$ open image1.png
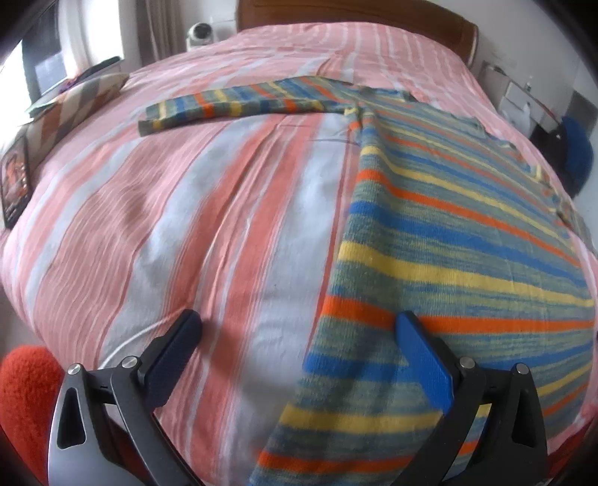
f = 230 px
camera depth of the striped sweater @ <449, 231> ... 14 cm.
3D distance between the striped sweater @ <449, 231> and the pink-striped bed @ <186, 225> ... 18 cm.
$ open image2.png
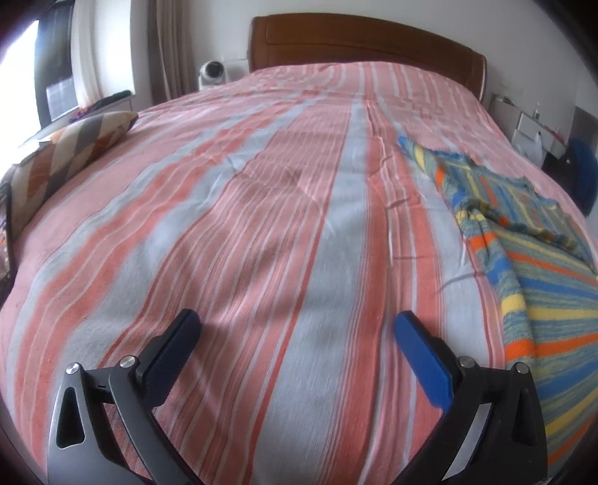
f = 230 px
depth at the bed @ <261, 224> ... 14 cm.
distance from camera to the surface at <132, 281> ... 11 cm.
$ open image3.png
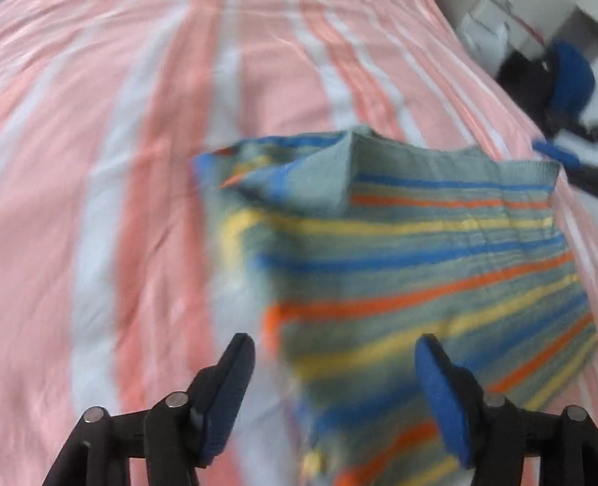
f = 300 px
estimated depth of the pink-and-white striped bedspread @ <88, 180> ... 17 cm.
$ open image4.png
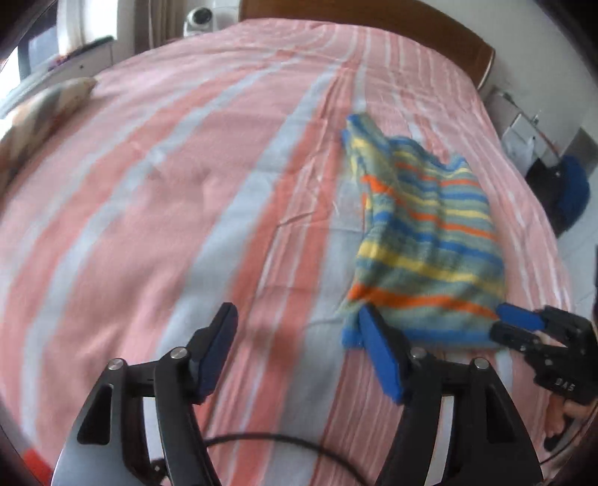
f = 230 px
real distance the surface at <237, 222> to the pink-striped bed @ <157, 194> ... 7 cm.
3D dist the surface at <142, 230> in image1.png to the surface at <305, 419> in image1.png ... 15 cm.
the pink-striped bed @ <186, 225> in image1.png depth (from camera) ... 13 cm.
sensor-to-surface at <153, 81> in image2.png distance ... 133 cm.
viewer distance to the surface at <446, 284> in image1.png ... 12 cm.
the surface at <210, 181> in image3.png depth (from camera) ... 19 cm.
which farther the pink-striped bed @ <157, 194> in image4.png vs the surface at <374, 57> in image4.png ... The surface at <374, 57> in image4.png.
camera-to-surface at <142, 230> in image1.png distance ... 13 cm.
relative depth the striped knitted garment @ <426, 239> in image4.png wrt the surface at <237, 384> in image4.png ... 6 cm.
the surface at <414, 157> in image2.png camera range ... 24 cm.
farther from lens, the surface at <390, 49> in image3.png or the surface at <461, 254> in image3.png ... The surface at <390, 49> in image3.png.
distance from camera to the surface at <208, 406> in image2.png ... 7 cm.
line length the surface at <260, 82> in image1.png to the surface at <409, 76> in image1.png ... 55 cm.
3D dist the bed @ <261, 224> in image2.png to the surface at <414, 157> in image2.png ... 21 cm.
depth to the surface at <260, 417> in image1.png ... 9 cm.
